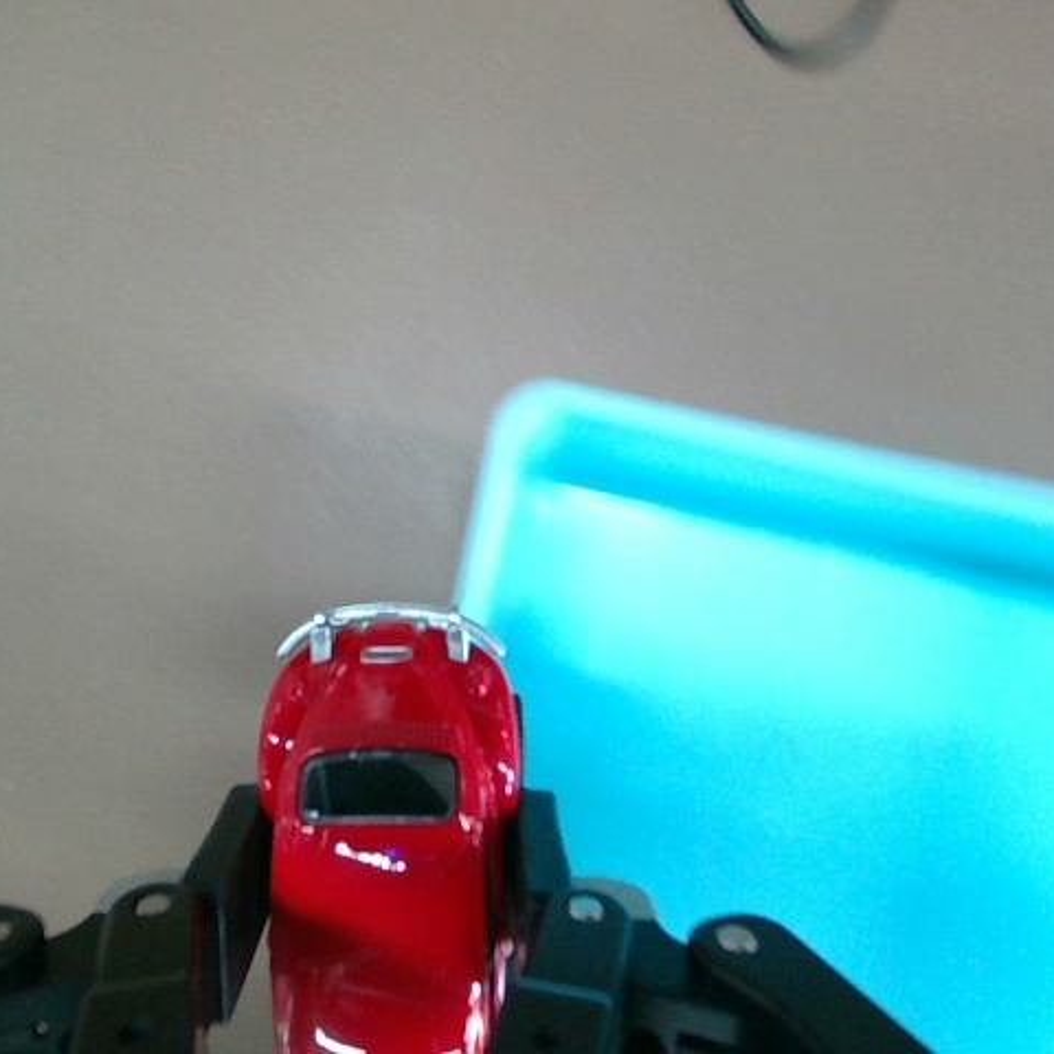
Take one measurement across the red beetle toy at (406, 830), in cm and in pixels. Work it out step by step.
Real size ≈ 3.6 cm
Endpoints: (271, 830), (503, 830)
Size in pixels = 503 − 271 = 232 px
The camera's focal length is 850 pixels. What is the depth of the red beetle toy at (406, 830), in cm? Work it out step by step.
Depth = focal length × real size / size in pixels = 850 × 3.6 / 232 = 13.2 cm
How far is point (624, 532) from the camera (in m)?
0.30
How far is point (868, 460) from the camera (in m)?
0.29
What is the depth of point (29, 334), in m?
0.32
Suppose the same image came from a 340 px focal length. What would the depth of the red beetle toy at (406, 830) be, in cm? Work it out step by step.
Depth = focal length × real size / size in pixels = 340 × 3.6 / 232 = 5.3 cm
